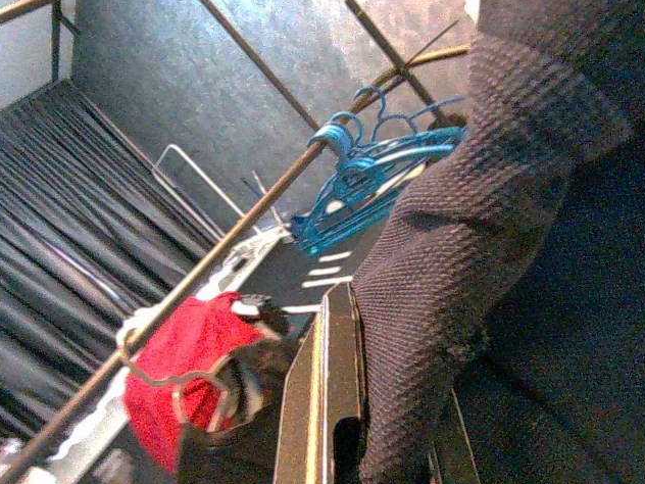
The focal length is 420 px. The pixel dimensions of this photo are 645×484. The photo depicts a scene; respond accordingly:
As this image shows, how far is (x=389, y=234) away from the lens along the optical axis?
7.9 cm

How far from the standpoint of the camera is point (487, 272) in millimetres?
62

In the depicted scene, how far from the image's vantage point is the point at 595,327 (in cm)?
9.1

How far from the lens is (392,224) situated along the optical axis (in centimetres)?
7.7

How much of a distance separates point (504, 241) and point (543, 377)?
0.047m

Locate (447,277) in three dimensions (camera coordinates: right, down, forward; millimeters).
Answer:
(19, 5, 63)

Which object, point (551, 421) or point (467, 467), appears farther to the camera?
point (551, 421)

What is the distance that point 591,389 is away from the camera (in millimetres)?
89

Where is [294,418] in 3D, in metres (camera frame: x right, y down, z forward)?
(-0.005, 0.030, 0.070)

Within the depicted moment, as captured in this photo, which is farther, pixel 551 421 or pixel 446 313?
pixel 551 421

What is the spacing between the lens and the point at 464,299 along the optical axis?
0.204 ft

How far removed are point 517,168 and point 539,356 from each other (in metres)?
0.053

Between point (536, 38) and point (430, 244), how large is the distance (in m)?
0.034

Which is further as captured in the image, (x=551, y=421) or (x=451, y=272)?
(x=551, y=421)

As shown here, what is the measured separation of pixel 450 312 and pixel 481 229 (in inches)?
0.53

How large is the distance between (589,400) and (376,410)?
0.184 ft

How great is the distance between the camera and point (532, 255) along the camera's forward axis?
66mm

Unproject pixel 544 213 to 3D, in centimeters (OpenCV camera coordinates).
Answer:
(3.4, -0.4, 6.3)

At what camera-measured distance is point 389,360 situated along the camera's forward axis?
2.62 inches

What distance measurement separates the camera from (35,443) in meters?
0.443
